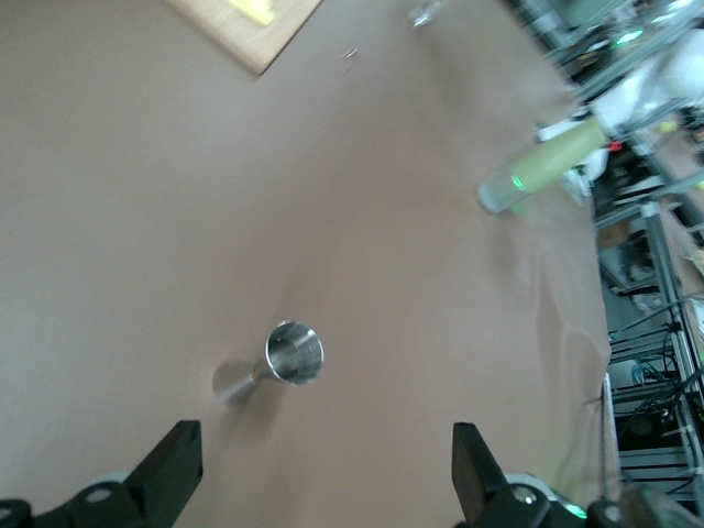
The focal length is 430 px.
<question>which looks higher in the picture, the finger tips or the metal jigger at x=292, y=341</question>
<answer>the metal jigger at x=292, y=341</answer>
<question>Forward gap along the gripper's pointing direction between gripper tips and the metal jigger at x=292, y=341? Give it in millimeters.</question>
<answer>173 mm</answer>
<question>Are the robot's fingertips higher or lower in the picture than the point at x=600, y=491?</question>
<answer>higher</answer>
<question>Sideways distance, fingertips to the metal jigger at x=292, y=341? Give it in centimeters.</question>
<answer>left by 4.0 cm</answer>
